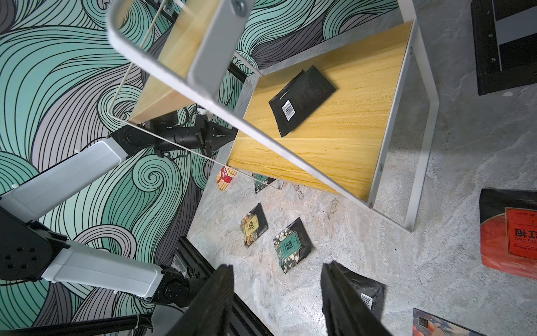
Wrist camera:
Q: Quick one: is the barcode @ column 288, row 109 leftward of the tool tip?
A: No.
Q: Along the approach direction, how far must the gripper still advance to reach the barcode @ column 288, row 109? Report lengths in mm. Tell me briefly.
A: 229 mm ahead.
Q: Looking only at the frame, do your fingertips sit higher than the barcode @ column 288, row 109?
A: No.
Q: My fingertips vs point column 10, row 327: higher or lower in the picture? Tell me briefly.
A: In the picture, the fingertips appear higher than point column 10, row 327.
